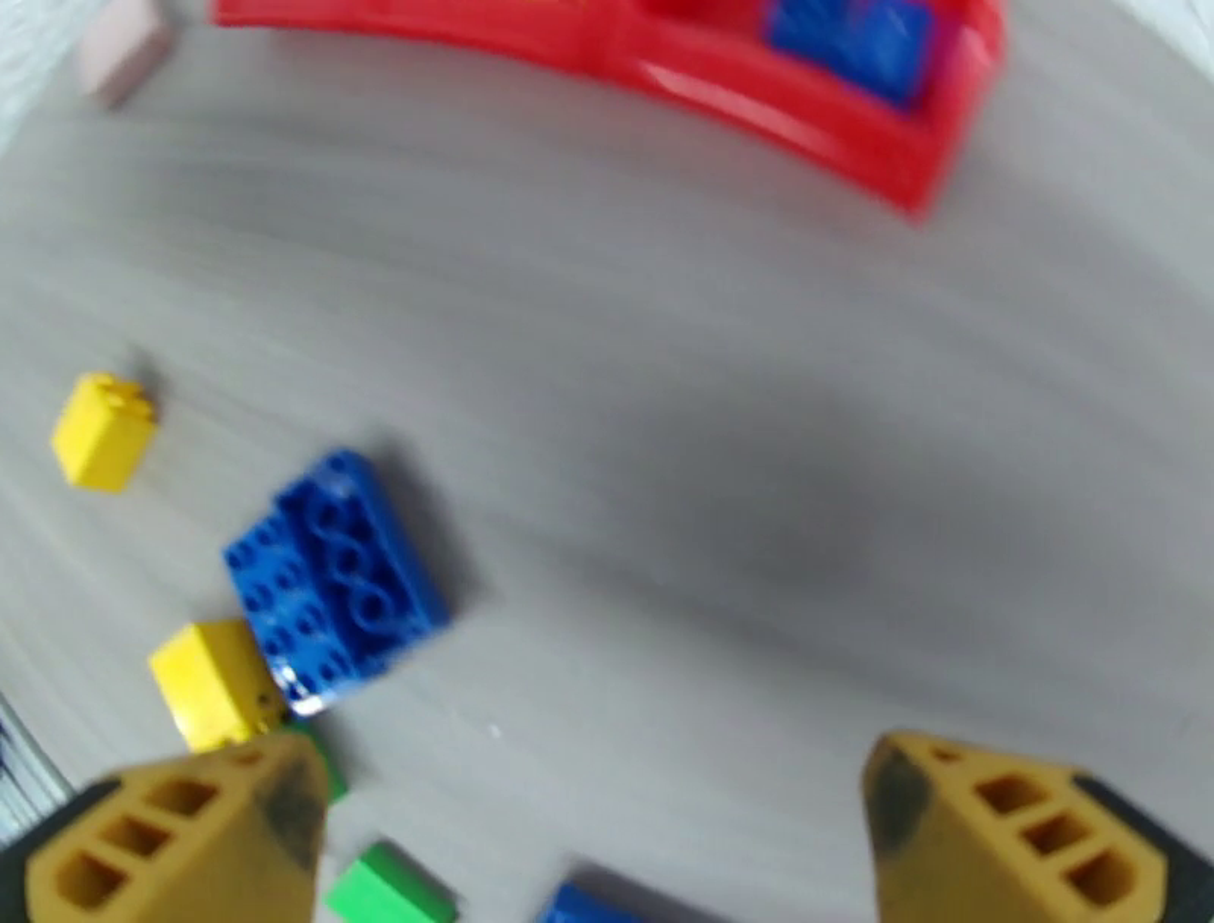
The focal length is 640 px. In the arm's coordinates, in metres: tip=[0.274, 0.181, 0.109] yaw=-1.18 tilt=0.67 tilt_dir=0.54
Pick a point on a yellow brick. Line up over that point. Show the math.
Yellow brick: at (106, 424)
Where the gripper would land: (648, 687)
Gap right in the image ≈ -0.207 m
Gap up in the image ≈ 0.084 m
Image right, in the arm's axes = (cos(yaw), sin(yaw)) = (cos(-1.18), sin(-1.18)) = (0.381, -0.925)
Image up, in the arm's axes = (-sin(yaw), cos(yaw)) = (0.925, 0.381)
Move = gap right × image right + gap up × image up = -0.207 × (0.381, -0.925) + 0.084 × (0.925, 0.381) = (-0.001, 0.223) m
Goal = tip + move = (0.274, 0.181) + (-0.001, 0.223) = (0.273, 0.404) m
Distance to move = √((-0.001)² + 0.223²) = 0.223 m
Lined up before the move (within 0.02 m)? 0.223 ≥ 0.02, so no
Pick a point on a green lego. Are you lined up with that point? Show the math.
Green lego: at (377, 888)
Where the gripper would land: (648, 687)
Gap right in the image ≈ -0.090 m
Gap up in the image ≈ -0.079 m
Image right, in the arm's axes = (cos(yaw), sin(yaw)) = (cos(-1.18), sin(-1.18)) = (0.381, -0.925)
Image up, in the arm's axes = (-sin(yaw), cos(yaw)) = (0.925, 0.381)
Move = gap right × image right + gap up × image up = -0.090 × (0.381, -0.925) + (-0.079) × (0.925, 0.381) = (-0.107, 0.053) m
Goal = tip + move = (0.274, 0.181) + (-0.107, 0.053) = (0.167, 0.234) m
Distance to move = √((-0.107)² + 0.053²) = 0.119 m
Lined up (within 0.02 m)? 0.119 ≥ 0.02, so no
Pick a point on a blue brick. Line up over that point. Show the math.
Blue brick: at (339, 597)
Where the gripper would land: (648, 687)
Gap right in the image ≈ -0.093 m
Gap up in the image ≈ 0.025 m
Image right, in the arm's axes = (cos(yaw), sin(yaw)) = (cos(-1.18), sin(-1.18)) = (0.381, -0.925)
Image up, in the arm's axes = (-sin(yaw), cos(yaw)) = (0.925, 0.381)
Move = gap right × image right + gap up × image up = -0.093 × (0.381, -0.925) + 0.025 × (0.925, 0.381) = (-0.012, 0.096) m
Goal = tip + move = (0.274, 0.181) + (-0.012, 0.096) = (0.262, 0.277) m
Distance to move = √((-0.012)² + 0.096²) = 0.097 m
Lined up before the move (within 0.02 m)? 0.097 ≥ 0.02, so no
